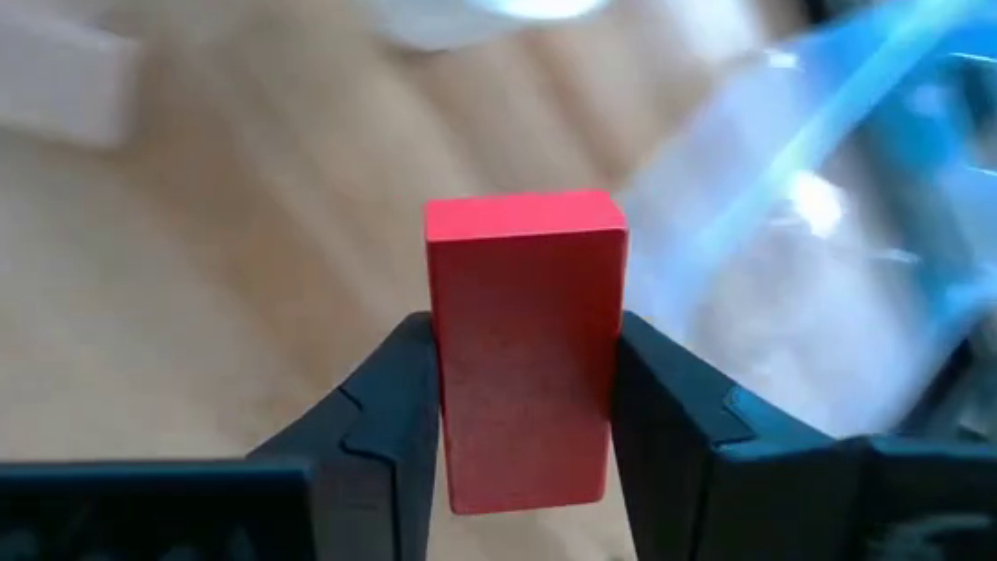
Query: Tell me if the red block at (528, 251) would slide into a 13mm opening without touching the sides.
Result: no
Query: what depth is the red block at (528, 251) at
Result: 3.4in
